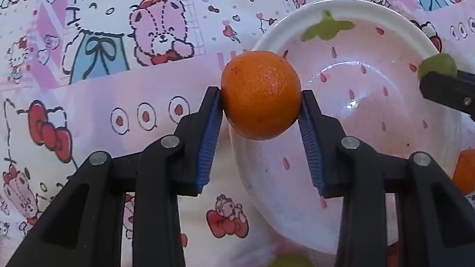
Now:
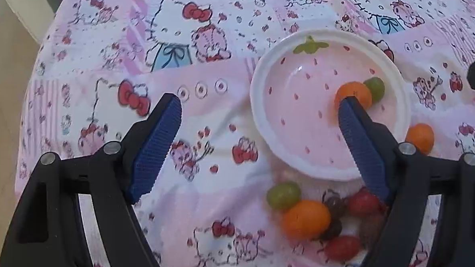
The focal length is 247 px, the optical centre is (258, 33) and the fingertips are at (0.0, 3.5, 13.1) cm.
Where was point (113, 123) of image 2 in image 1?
[32, 169]
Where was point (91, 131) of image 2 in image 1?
[12, 176]
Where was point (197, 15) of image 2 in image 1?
out of view
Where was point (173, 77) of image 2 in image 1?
[102, 93]
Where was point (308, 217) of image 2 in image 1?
out of view
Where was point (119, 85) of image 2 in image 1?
[28, 110]
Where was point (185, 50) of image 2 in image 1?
[117, 43]
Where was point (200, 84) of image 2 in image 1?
[144, 106]
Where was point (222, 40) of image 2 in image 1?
[180, 22]
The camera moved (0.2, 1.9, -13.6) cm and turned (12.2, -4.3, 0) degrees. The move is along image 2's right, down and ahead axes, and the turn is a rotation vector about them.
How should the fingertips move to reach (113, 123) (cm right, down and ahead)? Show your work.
In image 1: (32, 169)
Lens distortion: too large to triangulate
Depth by eye ~ 22.5 cm
Right of the camera ~ -16.1 cm
Down from the camera ~ 10.0 cm
Offset = (right, down, depth) - fingertips = (-16.1, 10.0, 22.5) - (0.0, 3.5, 13.1) = (-16.1, 6.5, 9.4) cm
Between the fingers? no
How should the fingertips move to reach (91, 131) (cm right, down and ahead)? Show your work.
In image 1: (12, 176)
Lens distortion: too large to triangulate
Depth by eye ~ 21.4 cm
Right of the camera ~ -18.9 cm
Down from the camera ~ 11.0 cm
Offset = (right, down, depth) - fingertips = (-18.9, 11.0, 21.4) - (0.0, 3.5, 13.1) = (-18.9, 7.5, 8.3) cm
Between the fingers? no
